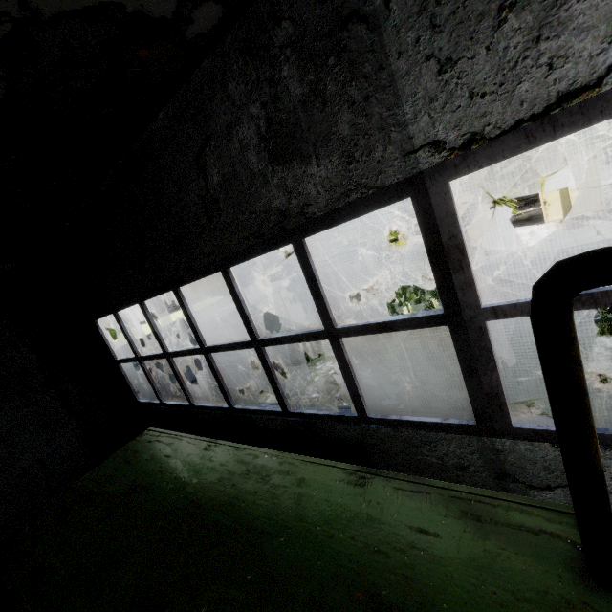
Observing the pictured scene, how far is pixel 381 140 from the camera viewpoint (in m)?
2.44

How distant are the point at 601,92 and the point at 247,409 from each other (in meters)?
5.21

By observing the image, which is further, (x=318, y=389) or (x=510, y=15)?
(x=318, y=389)

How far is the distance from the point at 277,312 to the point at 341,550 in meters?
12.0

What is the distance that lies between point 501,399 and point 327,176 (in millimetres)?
2548

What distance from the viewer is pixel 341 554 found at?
1980 mm

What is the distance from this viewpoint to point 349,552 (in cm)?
197

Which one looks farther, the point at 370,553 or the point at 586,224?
the point at 586,224

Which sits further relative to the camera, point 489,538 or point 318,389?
point 318,389

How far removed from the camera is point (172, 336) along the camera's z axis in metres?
13.6

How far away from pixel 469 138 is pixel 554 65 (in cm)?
52

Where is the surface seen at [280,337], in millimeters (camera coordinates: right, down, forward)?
(-331, 406, 3998)

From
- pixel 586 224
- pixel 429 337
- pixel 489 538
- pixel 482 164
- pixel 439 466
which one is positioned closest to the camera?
pixel 489 538

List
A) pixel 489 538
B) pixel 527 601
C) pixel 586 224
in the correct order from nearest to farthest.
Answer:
pixel 527 601, pixel 489 538, pixel 586 224

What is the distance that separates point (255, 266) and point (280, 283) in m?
1.67

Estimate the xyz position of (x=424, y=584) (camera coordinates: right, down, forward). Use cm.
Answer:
(64, 152, 166)

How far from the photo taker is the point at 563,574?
58.9 inches

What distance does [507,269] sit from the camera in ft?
51.0

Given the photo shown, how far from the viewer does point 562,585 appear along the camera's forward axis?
57.4 inches

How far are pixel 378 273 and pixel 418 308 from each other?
812 centimetres

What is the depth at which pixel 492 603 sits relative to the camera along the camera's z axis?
1489mm

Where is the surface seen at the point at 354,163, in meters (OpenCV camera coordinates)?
(0.41, -1.22, 2.62)

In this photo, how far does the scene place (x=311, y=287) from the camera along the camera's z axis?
3.42 metres
